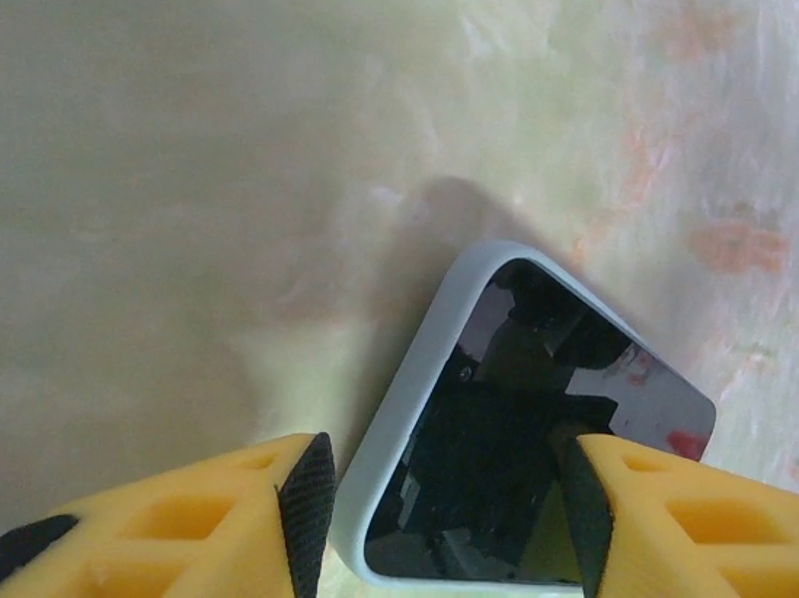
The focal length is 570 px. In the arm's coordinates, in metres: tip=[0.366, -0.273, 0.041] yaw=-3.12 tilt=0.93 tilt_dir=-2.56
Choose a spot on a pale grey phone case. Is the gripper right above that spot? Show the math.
Pale grey phone case: at (415, 381)
Where the gripper would land: (350, 392)
Offset right in the picture ≈ 0.008 m
Offset up in the picture ≈ 0.002 m
Picture right, in the arm's axes = (cos(yaw), sin(yaw)) = (cos(-3.12), sin(-3.12)) = (-1.000, -0.022)
Picture up, in the arm's axes = (-sin(yaw), cos(yaw)) = (0.022, -1.000)
Move = offset right * picture right + offset up * picture up = 0.008 * (-1.000, -0.022) + 0.002 * (0.022, -1.000) = (-0.008, -0.002) m
Goal = tip + move = (0.366, -0.273) + (-0.008, -0.002) = (0.358, -0.275) m
Length of the move = sqrt((-0.008)^2 + (-0.002)^2) = 0.008 m
Lined up (within 0.02 m)? 0.008 < 0.02, so yes
